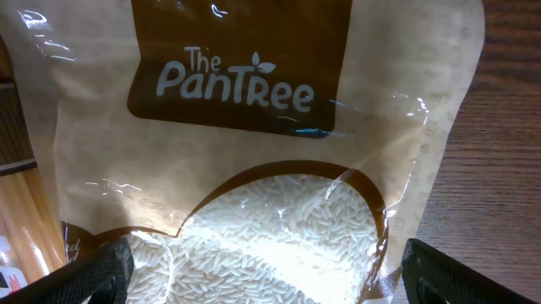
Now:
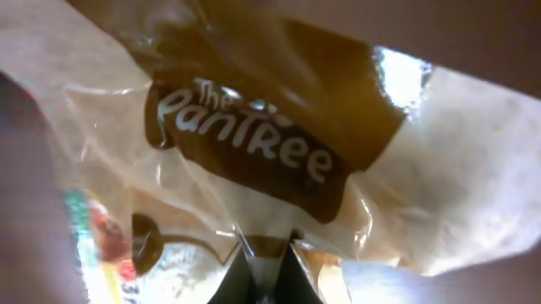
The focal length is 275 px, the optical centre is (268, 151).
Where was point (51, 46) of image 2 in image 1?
out of view
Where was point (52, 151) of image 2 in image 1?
out of view
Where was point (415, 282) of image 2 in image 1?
out of view
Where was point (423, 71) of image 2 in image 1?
out of view
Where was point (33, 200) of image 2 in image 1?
out of view
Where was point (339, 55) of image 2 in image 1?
out of view
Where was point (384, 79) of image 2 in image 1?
out of view
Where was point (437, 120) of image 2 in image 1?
out of view
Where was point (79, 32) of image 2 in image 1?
out of view
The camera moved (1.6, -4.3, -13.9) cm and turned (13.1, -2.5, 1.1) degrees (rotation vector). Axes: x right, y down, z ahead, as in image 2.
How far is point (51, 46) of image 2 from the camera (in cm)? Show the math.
Same point in image 1: out of view, so can't triangulate
Depth: about 25.9 cm
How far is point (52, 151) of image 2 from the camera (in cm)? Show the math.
Same point in image 1: out of view, so can't triangulate
Depth: about 26.2 cm
